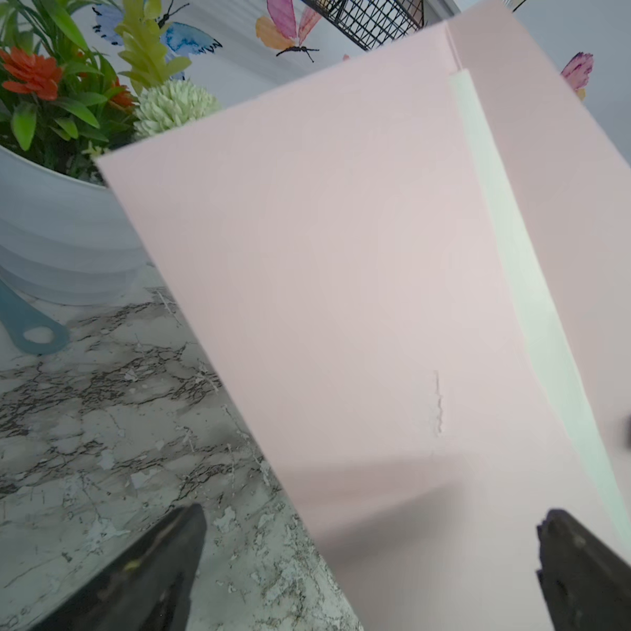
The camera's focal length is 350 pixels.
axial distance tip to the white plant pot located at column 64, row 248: 167 mm.
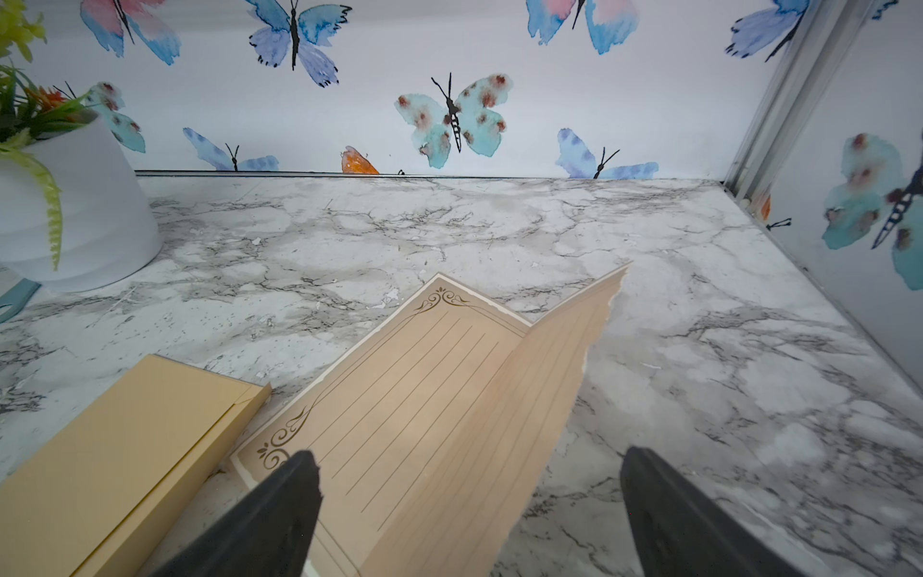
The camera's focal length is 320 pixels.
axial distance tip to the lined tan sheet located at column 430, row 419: 78 mm.
